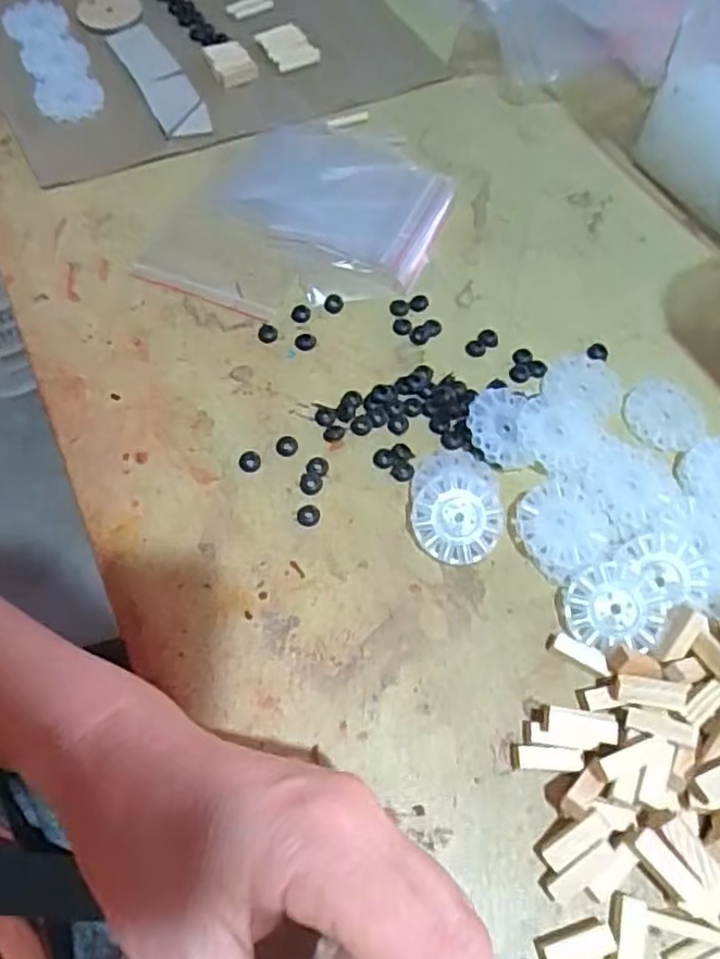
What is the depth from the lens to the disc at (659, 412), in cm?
34.6
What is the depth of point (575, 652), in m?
0.278
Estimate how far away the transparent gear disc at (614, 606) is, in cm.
28.6
